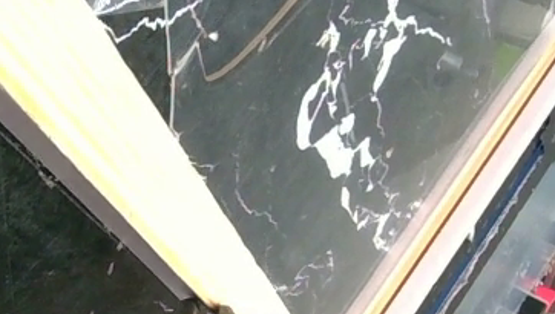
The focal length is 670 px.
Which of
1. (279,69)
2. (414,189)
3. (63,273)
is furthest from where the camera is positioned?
(414,189)

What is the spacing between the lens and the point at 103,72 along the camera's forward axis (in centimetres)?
10.9

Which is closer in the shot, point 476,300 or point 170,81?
point 170,81

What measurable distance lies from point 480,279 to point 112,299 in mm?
417

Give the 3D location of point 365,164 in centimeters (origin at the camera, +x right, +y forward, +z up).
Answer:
(2.9, 23.0, -0.3)

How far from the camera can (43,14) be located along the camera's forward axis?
3.78 inches

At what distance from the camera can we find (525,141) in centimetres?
34.5

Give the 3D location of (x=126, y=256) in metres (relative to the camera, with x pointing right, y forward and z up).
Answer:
(-0.033, 0.142, -0.022)

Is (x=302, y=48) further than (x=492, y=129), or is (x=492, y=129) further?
(x=492, y=129)

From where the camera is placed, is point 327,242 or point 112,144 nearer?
point 112,144

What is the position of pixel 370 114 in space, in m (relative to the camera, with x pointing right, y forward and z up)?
(0.029, 0.215, 0.013)

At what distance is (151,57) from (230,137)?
0.037 metres

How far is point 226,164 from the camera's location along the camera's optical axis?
159 millimetres

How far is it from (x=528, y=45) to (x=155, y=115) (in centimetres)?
24.7

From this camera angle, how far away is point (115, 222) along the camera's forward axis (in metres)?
0.130

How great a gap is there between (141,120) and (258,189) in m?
0.063

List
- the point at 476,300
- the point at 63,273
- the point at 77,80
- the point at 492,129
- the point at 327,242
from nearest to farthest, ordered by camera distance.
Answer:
the point at 77,80 → the point at 63,273 → the point at 327,242 → the point at 492,129 → the point at 476,300

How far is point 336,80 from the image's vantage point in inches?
7.35

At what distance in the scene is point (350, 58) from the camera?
188mm

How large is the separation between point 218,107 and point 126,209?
36mm

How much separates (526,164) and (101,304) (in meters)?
0.382

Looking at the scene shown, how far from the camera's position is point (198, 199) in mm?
141

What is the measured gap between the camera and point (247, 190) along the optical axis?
0.172 meters
